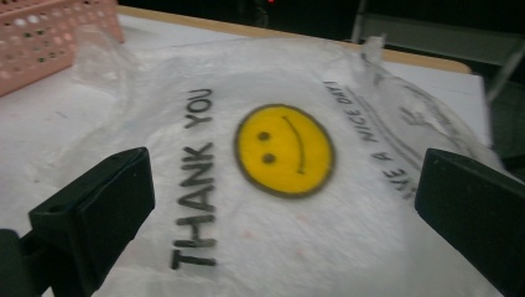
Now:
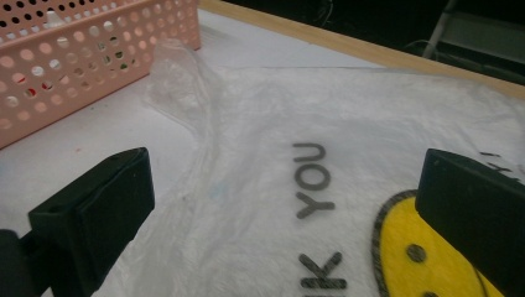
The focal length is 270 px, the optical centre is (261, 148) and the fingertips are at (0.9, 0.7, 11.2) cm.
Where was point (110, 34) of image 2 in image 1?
[36, 26]
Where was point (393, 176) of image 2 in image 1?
[257, 99]
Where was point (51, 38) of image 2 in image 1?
out of view
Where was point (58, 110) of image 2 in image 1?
out of view
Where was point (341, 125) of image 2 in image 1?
[228, 77]
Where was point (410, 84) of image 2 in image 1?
[281, 46]
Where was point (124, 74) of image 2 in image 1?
[53, 62]
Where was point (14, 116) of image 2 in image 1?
out of view
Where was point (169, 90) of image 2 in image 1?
[93, 68]
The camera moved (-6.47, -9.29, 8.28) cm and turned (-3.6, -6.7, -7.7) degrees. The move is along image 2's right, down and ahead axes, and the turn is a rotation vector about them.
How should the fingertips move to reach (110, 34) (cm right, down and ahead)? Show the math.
Match in image 1: (36, 26)
Lens distortion: small
With the camera's turn undone = (36, 26) rotated by (3.6, 6.7, 7.7) degrees = (97, -10)
Parallax in y = -10 − 34 = -44 px
Pixels from centre = -10 − 148 = -158 px
Depth = (focal length × move down − pixels from centre × move ahead) / parallax = (270 × (-9.29) − (-158) × 8.28) / (-44) = (-2508.3 − (-1308.24)) / (-44) = -1200.06 / (-44) = 27.3 cm
Right of the camera ≈ -15.4 cm
Down from the camera ≈ -11.7 cm
From the fingertips = (right, down, depth) − fingertips = (-15.4, -11.7, 27.3) − (0.9, 0.7, 11.2) = (-16.3, -12.4, 16.1) cm
Would closing now pinch that exact spot? no
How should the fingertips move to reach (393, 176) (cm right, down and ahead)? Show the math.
Match in image 1: (257, 99)
Lens distortion: small
With the camera's turn undone = (257, 99) rotated by (3.6, 6.7, 7.7) degrees = (297, 83)
Parallax in x = 297 − 393 = -96 px
Pixels from centre = 297 − 261 = 36 px
Depth = (focal length × move right − pixels from centre × move ahead) / parallax = (270 × (-6.47) − 36 × 8.28) / (-96) = (-1746.9 − 298.08) / (-96) = -2044.98 / (-96) = 21.3 cm
Right of the camera = (x − centre x) × depth / focal length = (393 − 261) × 21.3 / 270 = 10.4 cm
Down from the camera = (y − centre y) × depth / focal length = (176 − 148) × 21.3 / 270 = 2.2 cm
From the fingertips = (right, down, depth) − fingertips = (10.4, 2.2, 21.3) − (0.9, 0.7, 11.2) = (9.5, 1.5, 10.1) cm
Would closing now pinch that exact spot? no
